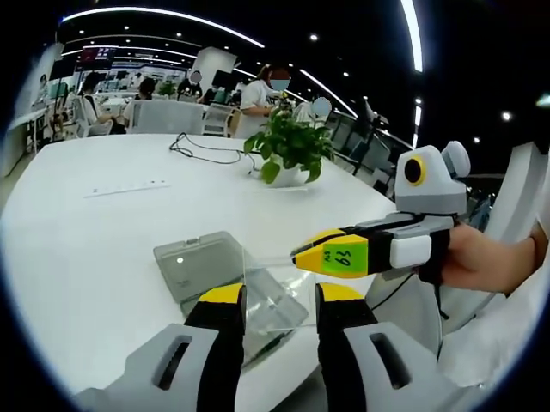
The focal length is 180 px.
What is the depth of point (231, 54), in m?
3.887
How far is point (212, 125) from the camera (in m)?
2.651
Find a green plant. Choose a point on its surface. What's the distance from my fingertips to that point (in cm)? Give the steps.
Where the fingertips would meet: pixel (283, 289), depth ≈ 11.6 cm
Green plant: pixel (301, 145), depth ≈ 60.7 cm
Ahead = object depth - fingertip depth = 60.7 - 11.6 = 49.1 cm
Right of the fingertips ≈ 7.5 cm
Down from the fingertips ≈ -26.8 cm
Straight-line distance = sqrt(ahead^2 + right^2 + down^2) = sqrt(49.1^2 + 7.5^2 + (-26.8)^2) = 56.4 cm
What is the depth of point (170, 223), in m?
0.353
